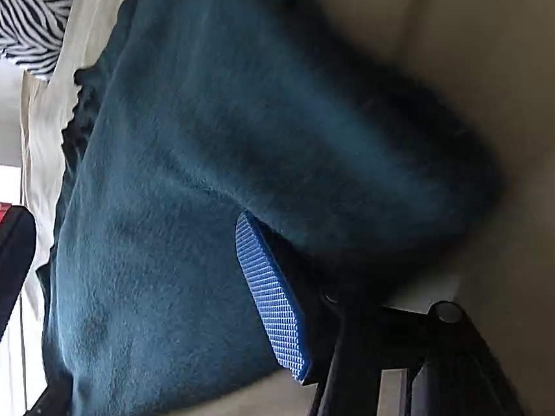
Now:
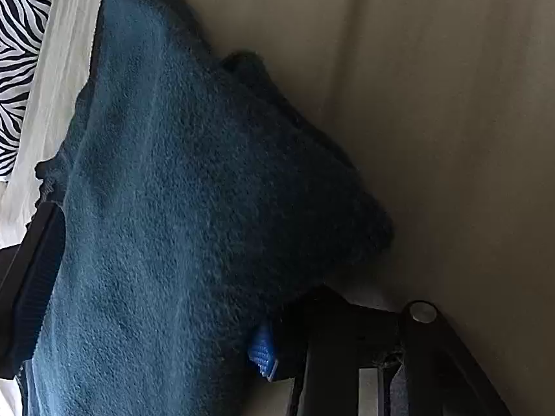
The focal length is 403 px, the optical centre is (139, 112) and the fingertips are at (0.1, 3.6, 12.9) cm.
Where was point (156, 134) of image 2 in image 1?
[203, 63]
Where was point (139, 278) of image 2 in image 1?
[177, 210]
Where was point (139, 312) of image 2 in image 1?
[173, 242]
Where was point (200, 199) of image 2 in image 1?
[252, 147]
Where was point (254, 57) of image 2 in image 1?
out of view
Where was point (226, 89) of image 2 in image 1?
[281, 29]
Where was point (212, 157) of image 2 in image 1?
[265, 102]
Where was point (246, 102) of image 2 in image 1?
[304, 47]
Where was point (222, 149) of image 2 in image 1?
[276, 96]
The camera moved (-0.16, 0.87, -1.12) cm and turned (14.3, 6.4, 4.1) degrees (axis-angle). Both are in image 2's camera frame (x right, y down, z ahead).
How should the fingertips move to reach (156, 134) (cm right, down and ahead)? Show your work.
In image 1: (203, 63)
Lens distortion: small
Corrected for the turn = (203, 63) rotated by (-14.3, -6.4, -4.1) degrees = (157, 161)
Shift in y = 161 − 134 = 27 px
Pixels from centre = 161 − 112 = 49 px
Depth = (focal length × move down − pixels from centre × move ahead) ÷ shift = (403 × 0.87 − 49 × (-1.12)) ÷ 27 = (350.61 − (-54.88)) ÷ 27 = 405.49 ÷ 27 = 15.0 cm
Right of the camera = (x − centre x) × depth ÷ focal length = (156 − 139) × 15.0 ÷ 403 = 0.6 cm
Down from the camera = (y − centre y) × depth ÷ focal length = (134 − 112) × 15.0 ÷ 403 = 0.8 cm
From the fingertips = (right, down, depth) − fingertips = (0.6, 0.8, 15.0) − (0.1, 3.6, 12.9) = (0.5, -2.8, 2.1) cm
Between the fingers? no
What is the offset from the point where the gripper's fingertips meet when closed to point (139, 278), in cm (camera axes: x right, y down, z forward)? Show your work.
In image 1: (177, 210)
Lens distortion: too large to triangulate
Estimated depth ≈ 14.4 cm
Right of the camera ≈ 0.0 cm
Down from the camera ≈ 6.3 cm
From the fingertips = (right, down, depth) − fingertips = (0.0, 6.3, 14.4) − (0.1, 3.6, 12.9) = (-0.1, 2.7, 1.5) cm
Between the fingers? no
